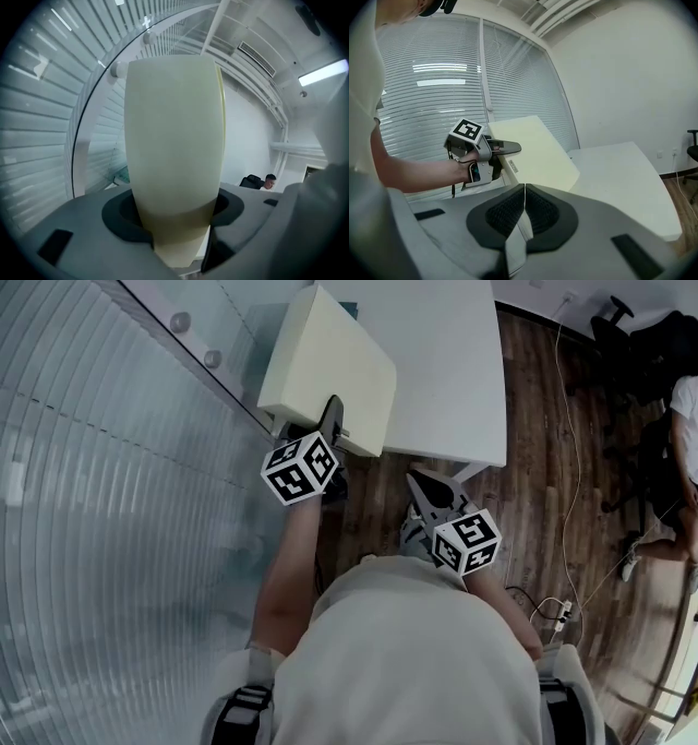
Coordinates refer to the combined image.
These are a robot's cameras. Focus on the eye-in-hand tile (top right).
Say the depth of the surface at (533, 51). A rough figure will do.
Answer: roughly 0.89 metres
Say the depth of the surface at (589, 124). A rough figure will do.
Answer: roughly 1.05 metres
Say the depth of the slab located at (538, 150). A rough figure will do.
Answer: roughly 0.29 metres
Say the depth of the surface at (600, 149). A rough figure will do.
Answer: roughly 0.61 metres
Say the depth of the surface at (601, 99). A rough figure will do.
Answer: roughly 0.89 metres
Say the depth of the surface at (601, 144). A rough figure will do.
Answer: roughly 1.00 metres
